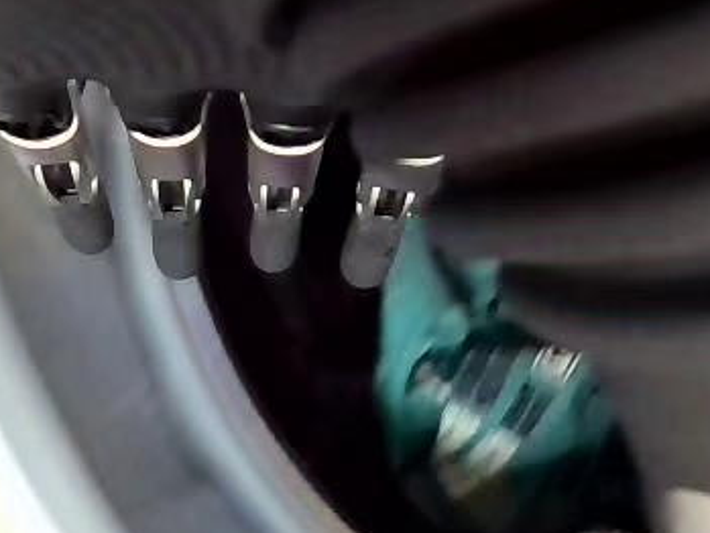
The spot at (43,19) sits 7.3 centimetres from the camera.
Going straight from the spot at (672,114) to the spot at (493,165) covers 2.0 centimetres.
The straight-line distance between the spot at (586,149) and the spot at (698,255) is 1.6 centimetres.
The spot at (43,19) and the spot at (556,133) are 5.8 centimetres apart.
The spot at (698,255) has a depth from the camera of 7.0 centimetres.
